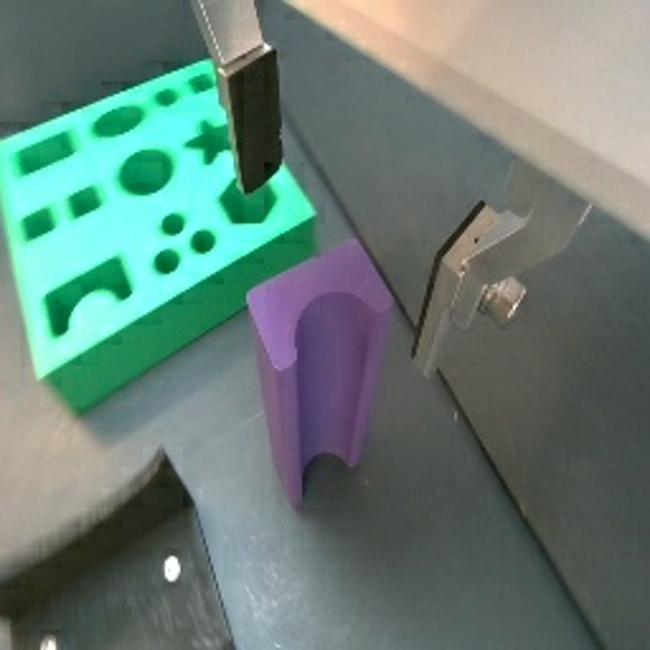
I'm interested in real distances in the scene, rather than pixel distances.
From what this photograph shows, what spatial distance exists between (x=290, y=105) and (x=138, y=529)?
0.383 metres

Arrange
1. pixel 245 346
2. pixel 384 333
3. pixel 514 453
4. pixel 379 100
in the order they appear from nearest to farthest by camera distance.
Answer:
pixel 384 333 → pixel 514 453 → pixel 245 346 → pixel 379 100

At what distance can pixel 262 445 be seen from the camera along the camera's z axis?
30.6 centimetres

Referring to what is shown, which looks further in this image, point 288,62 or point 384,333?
point 288,62

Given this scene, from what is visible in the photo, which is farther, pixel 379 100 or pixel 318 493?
pixel 379 100

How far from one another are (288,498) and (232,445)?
5.5cm

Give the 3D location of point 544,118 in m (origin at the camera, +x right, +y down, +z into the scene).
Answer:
(0.038, -0.026, 0.066)

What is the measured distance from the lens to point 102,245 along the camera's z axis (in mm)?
326

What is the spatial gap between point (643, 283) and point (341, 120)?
0.947 ft

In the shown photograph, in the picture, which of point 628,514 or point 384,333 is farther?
point 628,514

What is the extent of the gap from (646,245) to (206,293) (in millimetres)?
304

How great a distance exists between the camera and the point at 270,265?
34.8 centimetres

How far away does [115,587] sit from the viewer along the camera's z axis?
25.5cm

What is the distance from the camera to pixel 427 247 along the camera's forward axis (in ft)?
1.125

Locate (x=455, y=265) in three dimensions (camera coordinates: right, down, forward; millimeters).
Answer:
(38, -12, 108)

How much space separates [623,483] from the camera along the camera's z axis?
0.242 m

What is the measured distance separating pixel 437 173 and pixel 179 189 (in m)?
0.230

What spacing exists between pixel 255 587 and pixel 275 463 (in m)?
0.063

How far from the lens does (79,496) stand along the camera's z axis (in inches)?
11.30

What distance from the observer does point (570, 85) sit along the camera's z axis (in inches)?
2.46

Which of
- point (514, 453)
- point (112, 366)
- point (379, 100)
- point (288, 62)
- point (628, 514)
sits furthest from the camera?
point (288, 62)

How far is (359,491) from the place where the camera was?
29.2 centimetres

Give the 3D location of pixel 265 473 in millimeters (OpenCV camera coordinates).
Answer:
(-39, 83, 296)
